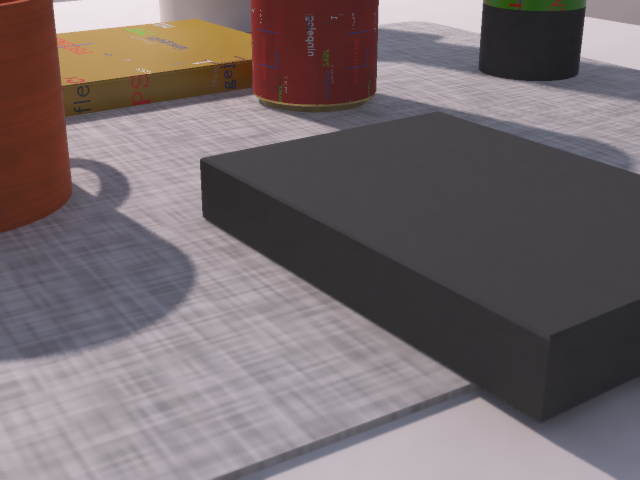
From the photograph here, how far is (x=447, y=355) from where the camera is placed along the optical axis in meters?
0.237

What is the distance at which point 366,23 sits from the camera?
46.4 centimetres

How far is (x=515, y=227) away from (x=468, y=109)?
0.733ft

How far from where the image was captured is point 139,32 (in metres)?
0.593

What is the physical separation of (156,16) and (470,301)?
23.48 inches

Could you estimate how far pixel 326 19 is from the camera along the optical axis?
452 millimetres

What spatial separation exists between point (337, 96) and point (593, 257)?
243mm

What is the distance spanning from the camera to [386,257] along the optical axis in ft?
0.817

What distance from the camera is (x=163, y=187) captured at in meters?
0.367

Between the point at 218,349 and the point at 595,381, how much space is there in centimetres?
9.6

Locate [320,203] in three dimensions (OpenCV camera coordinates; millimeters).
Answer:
(0, -11, 284)

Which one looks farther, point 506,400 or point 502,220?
point 502,220

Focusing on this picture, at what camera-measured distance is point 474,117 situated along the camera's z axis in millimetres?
465

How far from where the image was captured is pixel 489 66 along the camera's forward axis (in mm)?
552

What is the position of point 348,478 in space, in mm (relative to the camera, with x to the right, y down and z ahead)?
(6, 52, 201)

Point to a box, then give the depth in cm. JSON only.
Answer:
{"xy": [455, 247], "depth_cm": 25.3}

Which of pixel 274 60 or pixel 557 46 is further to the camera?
pixel 557 46

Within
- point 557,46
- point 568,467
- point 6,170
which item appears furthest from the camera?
point 557,46
